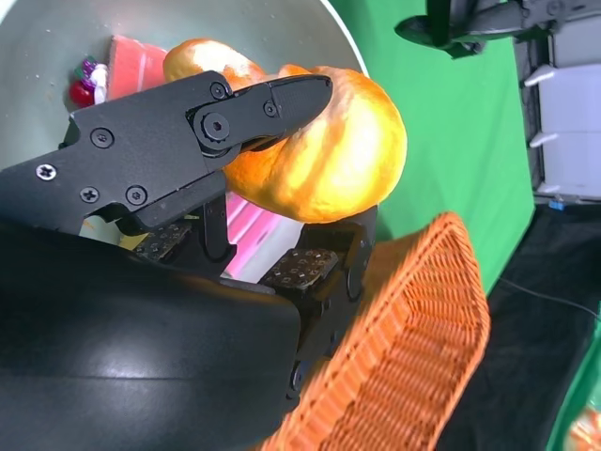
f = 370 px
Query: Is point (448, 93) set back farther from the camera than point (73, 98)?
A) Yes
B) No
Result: A)
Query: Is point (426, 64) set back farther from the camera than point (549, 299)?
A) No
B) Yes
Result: A)
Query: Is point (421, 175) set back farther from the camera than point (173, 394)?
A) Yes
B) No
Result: A)
